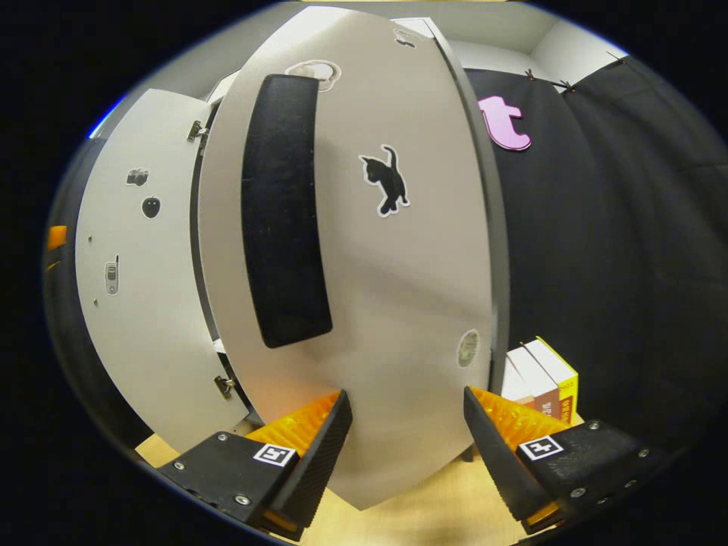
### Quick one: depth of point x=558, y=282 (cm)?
It's 62.6cm away.

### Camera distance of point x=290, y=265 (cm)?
Its depth is about 12.6cm.

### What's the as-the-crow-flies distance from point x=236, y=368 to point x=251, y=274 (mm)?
The distance is about 56mm.

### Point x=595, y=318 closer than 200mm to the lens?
No.

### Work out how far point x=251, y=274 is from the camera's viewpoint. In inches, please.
Approximately 4.5in.

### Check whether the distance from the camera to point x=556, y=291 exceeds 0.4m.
Yes.

